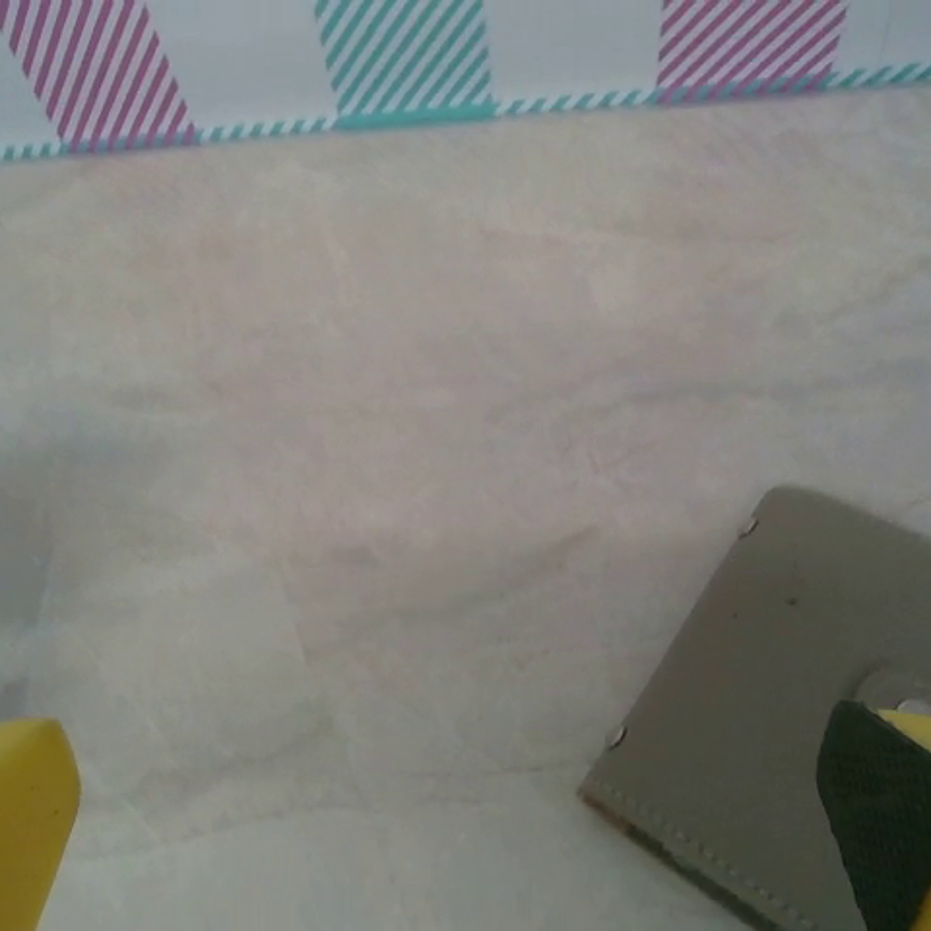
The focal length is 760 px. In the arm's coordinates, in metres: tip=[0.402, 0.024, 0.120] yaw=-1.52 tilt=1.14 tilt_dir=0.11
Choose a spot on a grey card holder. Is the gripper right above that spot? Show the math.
Grey card holder: pixel (831, 606)
Going straight down, the gripper lands at: (509, 908)
Gap right in the picture ≈ 0.087 m
Gap up in the picture ≈ 0.065 m
Picture right, in the arm's axes = (cos(yaw), sin(yaw)) = (cos(-1.52), sin(-1.52)) = (0.051, -0.999)
Picture up, in the arm's axes = (-sin(yaw), cos(yaw)) = (0.999, 0.051)
Move = gap right · picture right + gap up · picture up = 0.087 · (0.051, -0.999) + 0.065 · (0.999, 0.051) = (0.069, -0.084) m
Target = tip + move = (0.402, 0.024) + (0.069, -0.084) = (0.471, -0.060) m
Length of the move = √(0.069² + (-0.084)²) = 0.109 m
Lined up (within 0.02 m)? 0.109 ≥ 0.02, so no
